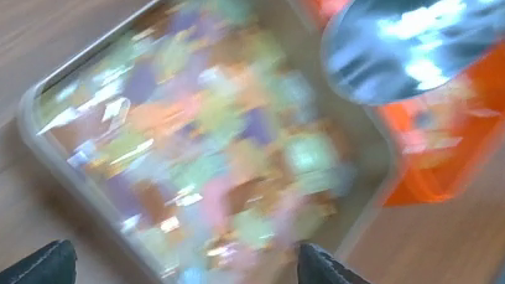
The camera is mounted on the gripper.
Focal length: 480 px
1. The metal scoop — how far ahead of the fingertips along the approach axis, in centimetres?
11.3
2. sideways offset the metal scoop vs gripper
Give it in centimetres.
right: 10.8
